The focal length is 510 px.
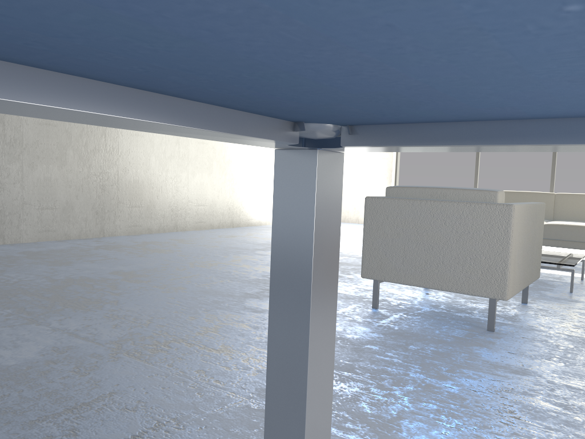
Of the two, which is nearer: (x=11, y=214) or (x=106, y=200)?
(x=11, y=214)

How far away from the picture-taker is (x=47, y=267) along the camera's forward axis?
11.5 ft

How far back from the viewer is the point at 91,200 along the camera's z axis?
514 cm

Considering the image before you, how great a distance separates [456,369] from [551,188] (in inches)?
237

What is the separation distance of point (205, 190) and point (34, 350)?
468 centimetres

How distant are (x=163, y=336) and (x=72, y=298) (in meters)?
0.84

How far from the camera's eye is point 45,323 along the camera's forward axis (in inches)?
86.4

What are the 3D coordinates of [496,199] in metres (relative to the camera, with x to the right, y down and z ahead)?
(0.95, -0.09, 2.36)

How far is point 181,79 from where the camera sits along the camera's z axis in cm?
53

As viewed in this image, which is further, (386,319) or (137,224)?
(137,224)

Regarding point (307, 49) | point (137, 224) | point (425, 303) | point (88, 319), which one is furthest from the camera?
point (137, 224)

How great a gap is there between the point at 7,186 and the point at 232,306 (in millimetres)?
2966

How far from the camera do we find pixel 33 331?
2.07 m

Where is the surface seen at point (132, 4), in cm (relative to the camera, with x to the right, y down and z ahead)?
(-10, -13, 30)

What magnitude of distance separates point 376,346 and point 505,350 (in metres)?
0.53

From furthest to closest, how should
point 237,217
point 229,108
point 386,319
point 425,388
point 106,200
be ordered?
point 237,217 → point 106,200 → point 386,319 → point 425,388 → point 229,108

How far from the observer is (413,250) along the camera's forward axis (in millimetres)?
2535

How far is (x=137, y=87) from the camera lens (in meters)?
0.59

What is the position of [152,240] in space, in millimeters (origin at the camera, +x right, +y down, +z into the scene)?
(-1439, 214, 5198)

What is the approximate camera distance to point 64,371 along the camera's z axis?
1.67m

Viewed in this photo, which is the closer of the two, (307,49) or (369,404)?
(307,49)

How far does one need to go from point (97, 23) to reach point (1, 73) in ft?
0.62

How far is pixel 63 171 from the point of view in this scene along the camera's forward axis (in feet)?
16.0
